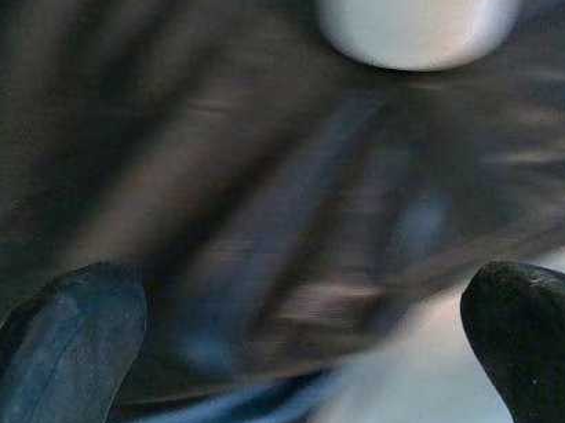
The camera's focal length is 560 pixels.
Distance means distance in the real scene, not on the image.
dist pixel x=524, y=361 to pixel x=87, y=391 = 6 cm
pixel x=481, y=285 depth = 10 cm
range to pixel x=524, y=361 = 9 cm
distance camera to pixel x=511, y=369 = 9 cm
